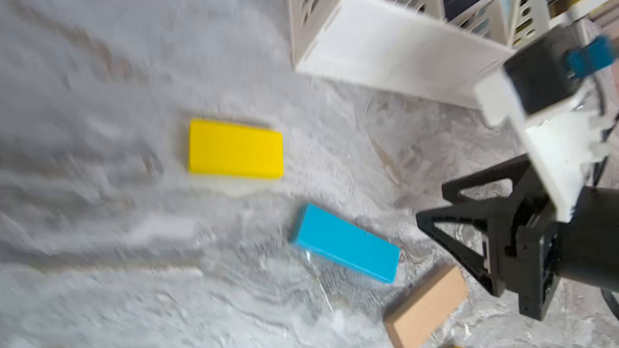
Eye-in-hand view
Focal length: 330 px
1. What width must the gripper clear to close on the yellow block at (229, 150) in cm? A rough figure will do.
3 cm.
2. Any idea how wide the teal rectangular block at (325, 234) is in cm? A rough figure will do.
3 cm.
3. What size is the yellow block at (229, 150) along its longest edge in cm? A rough figure will do.
6 cm.
4. distance camera the white organizer at (371, 40)
Answer in cm. A rough figure will do.
24 cm.
